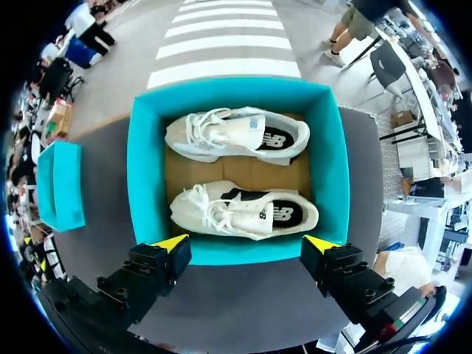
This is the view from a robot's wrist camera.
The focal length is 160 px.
distance from the tongue at (x=245, y=132) to the black insole at (x=287, y=212) is roughly 18.2 cm
The span of the shoe at (x=215, y=208) from edge to edge is 8.2 cm.
The depth of the shoebox at (x=158, y=172) is 30.5 cm.
